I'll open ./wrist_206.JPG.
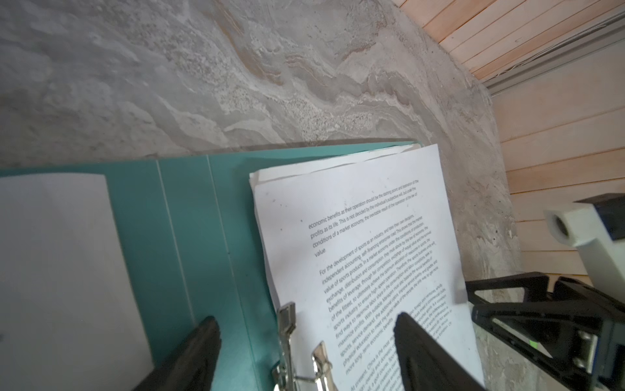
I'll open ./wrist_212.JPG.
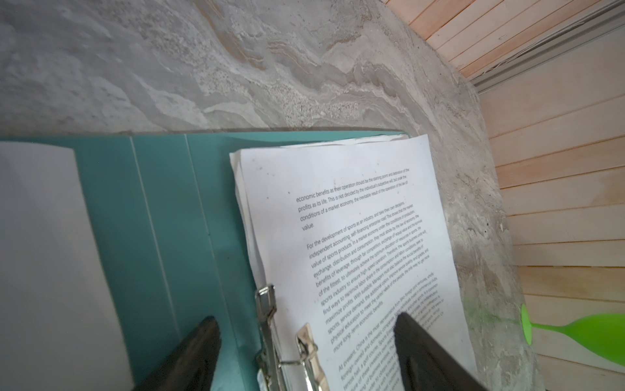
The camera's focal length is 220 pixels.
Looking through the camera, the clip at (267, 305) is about 4.4 inches away.
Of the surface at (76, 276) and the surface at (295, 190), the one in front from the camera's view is the surface at (76, 276).
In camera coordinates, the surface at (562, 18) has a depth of 16.6 inches.
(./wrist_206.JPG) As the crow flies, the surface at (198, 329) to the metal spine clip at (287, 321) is 1.7 inches.
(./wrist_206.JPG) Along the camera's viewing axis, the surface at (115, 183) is 3.4 inches out.
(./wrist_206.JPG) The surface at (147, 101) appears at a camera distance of 3.8 inches.
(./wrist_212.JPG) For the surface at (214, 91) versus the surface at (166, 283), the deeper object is the surface at (214, 91).
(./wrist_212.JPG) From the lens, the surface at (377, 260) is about 6.9 inches away.
